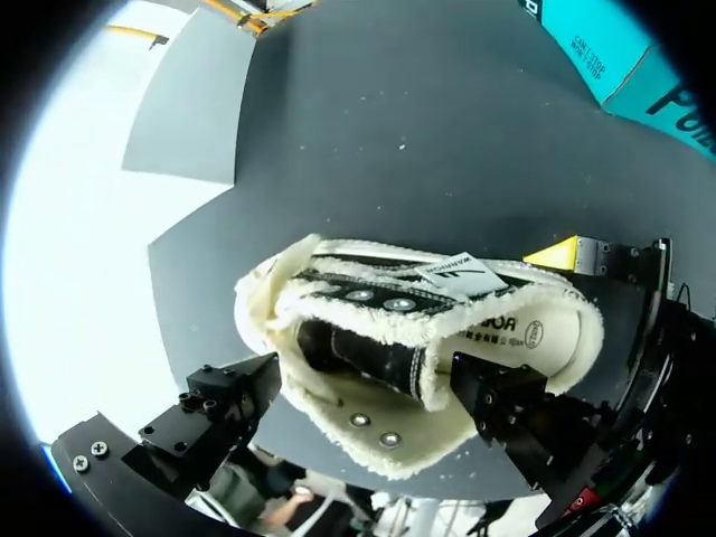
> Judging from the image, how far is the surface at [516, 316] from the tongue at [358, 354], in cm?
~9.5 cm
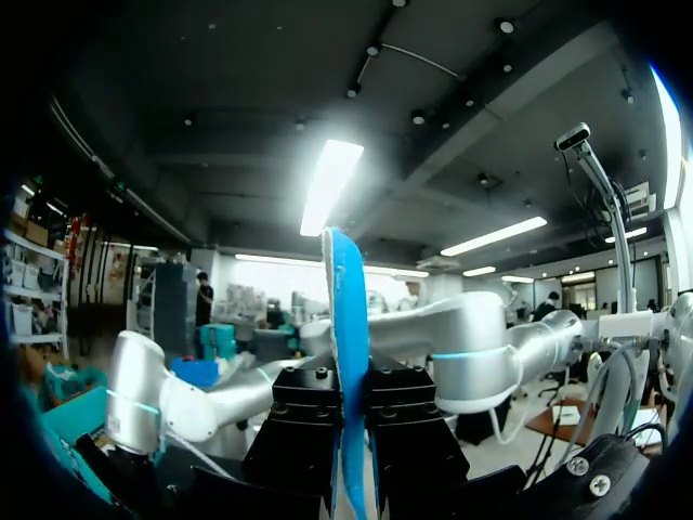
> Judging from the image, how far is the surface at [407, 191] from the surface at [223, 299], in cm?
~483.5 cm
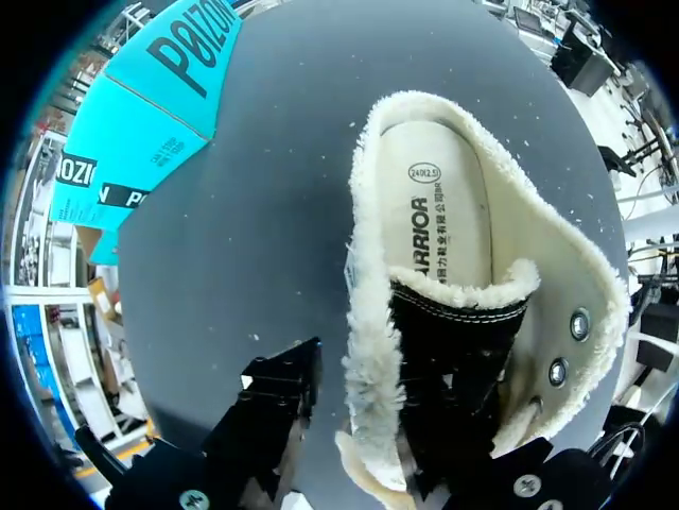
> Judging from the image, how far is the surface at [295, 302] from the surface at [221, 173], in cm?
~13.6 cm
